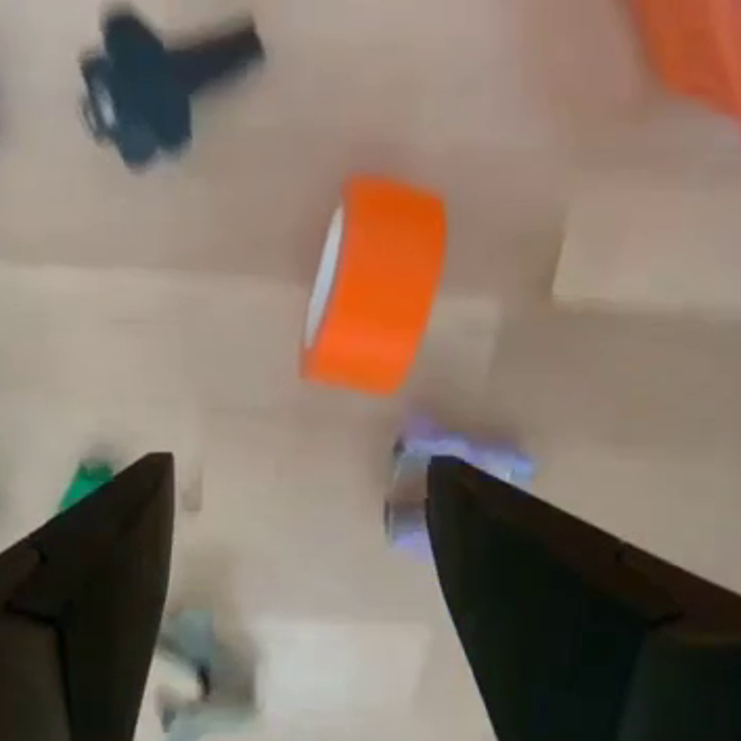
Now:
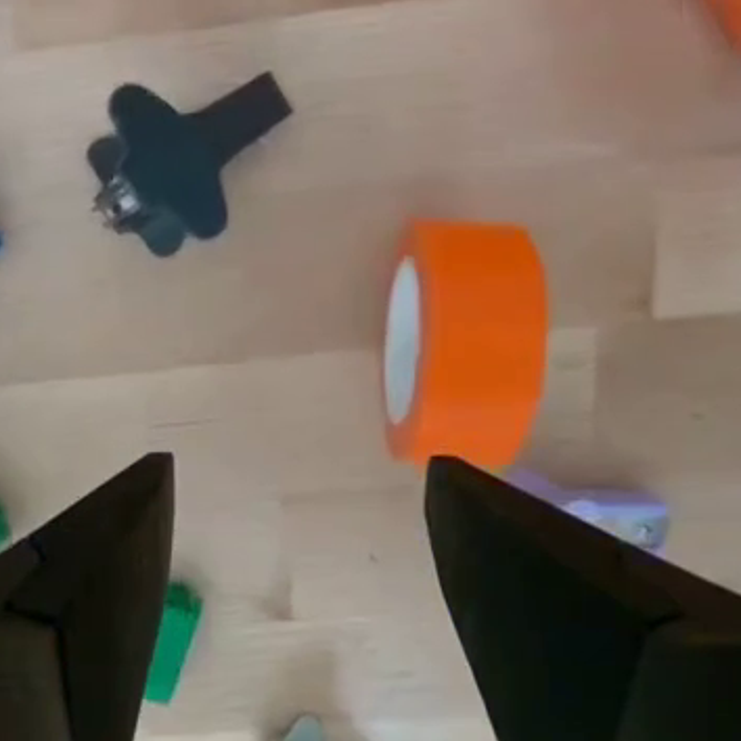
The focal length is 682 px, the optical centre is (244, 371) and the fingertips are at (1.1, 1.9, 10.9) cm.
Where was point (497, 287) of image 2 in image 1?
[401, 241]
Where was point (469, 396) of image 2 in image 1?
[363, 329]
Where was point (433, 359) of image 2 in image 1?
[340, 297]
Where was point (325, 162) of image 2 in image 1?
[288, 108]
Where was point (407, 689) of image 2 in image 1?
[291, 592]
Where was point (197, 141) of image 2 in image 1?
[175, 71]
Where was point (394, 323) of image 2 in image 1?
[324, 265]
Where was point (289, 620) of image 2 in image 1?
[195, 512]
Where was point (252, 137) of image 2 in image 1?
[223, 73]
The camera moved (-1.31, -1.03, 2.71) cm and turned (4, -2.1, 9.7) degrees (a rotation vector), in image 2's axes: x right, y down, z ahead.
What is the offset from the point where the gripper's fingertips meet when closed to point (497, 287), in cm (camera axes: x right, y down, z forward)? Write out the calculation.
Match in image 1: (401, 241)
Lens distortion: small
Without the rotation = (401, 241) rotated by (-4, 2.1, -9.7) degrees = (405, 262)
Shift in x = 405 - 497 = -92 px
Pixels from centre = 405 - 244 = 161 px
Depth = (focal length * move right - pixels from centre * move ahead) / shift = (682 * (-1.31) - 161 * 2.71) / (-92) = (-893.42 - 436.31) / (-92) = -1329.73 / (-92) = 14.5 cm
Right of the camera = (x - centre x) * depth / focal length = (497 - 244) * 14.5 / 682 = 5.4 cm
Down from the camera = (y - centre y) * depth / focal length = (287 - 371) * 14.5 / 682 = -1.8 cm
From the fingertips = (right, down, depth) - fingertips = (5.4, -1.8, 14.5) - (1.1, 1.9, 10.9) = (4.3, -3.7, 3.6) cm
Would the fingertips close on that exact spot? no
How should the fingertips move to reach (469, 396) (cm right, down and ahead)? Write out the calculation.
Match in image 1: (363, 329)
Lens distortion: small
Without the rotation = (363, 329) rotated by (-4, 2.1, -9.7) degrees = (384, 355)
Shift in x = 384 - 469 = -85 px
Pixels from centre = 384 - 244 = 140 px
Depth = (focal length * move right - pixels from centre * move ahead) / shift = (682 * (-1.31) - 140 * 2.71) / (-85) = (-893.42 - 379.4) / (-85) = -1272.82 / (-85) = 15.0 cm
Right of the camera = (x - centre x) * depth / focal length = (469 - 244) * 15.0 / 682 = 4.9 cm
Down from the camera = (y - centre y) * depth / focal length = (396 - 371) * 15.0 / 682 = 0.5 cm
From the fingertips = (right, down, depth) - fingertips = (4.9, 0.5, 15.0) - (1.1, 1.9, 10.9) = (3.8, -1.4, 4.1) cm
Would the fingertips close on that exact spot? no
